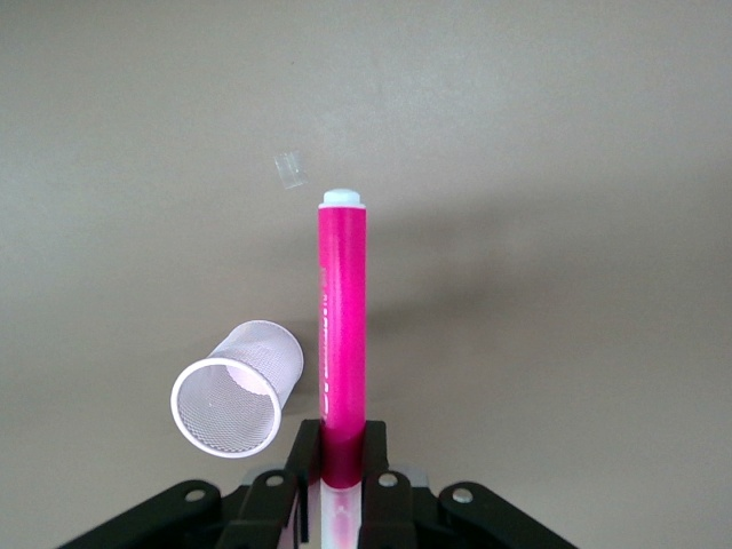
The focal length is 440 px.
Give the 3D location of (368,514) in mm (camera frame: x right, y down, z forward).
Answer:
(0, 54, 101)

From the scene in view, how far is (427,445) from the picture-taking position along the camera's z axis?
0.465 m

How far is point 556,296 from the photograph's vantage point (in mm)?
405

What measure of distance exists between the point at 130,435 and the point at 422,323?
0.352 metres

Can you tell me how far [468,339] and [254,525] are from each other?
1.154 feet

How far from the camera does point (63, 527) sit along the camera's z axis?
0.545 meters

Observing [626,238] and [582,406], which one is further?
[582,406]

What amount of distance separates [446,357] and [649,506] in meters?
0.277

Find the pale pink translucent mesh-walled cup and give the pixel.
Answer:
(239,388)

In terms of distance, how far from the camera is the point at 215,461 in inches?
19.50

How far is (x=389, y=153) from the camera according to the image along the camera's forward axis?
37.8 centimetres

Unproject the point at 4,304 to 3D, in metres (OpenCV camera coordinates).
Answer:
(-0.379, 0.026, 0.456)

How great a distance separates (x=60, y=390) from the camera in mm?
483

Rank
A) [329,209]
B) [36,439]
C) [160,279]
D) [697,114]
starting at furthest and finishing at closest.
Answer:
[36,439] → [160,279] → [697,114] → [329,209]

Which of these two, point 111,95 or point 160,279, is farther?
point 160,279

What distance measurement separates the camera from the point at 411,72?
35.7 centimetres

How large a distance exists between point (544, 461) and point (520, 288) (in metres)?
0.194

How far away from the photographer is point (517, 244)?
39.3 cm
